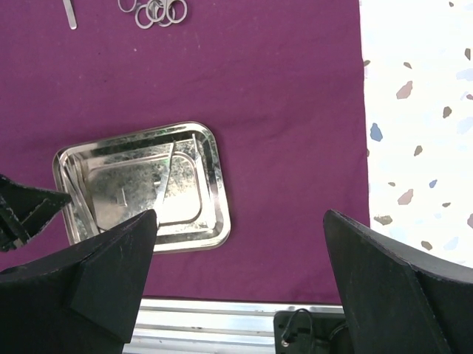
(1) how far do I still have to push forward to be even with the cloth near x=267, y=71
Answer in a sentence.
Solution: The along-axis distance from the fingertips to the cloth near x=267, y=71 works out to 235 millimetres.
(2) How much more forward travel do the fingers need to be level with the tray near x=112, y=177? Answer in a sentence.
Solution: Along the tool axis, the tray near x=112, y=177 sits beyond the tool tip by 179 millimetres.
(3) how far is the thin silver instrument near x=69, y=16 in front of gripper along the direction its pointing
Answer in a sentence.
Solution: Along the gripper's pointing direction, the thin silver instrument near x=69, y=16 lies ahead of the fingertips by 328 millimetres.
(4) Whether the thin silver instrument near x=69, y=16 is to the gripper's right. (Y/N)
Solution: N
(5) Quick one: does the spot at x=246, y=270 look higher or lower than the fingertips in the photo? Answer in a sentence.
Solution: The spot at x=246, y=270 is lower in the photo.
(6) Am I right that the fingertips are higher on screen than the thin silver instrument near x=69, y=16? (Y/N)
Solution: N.
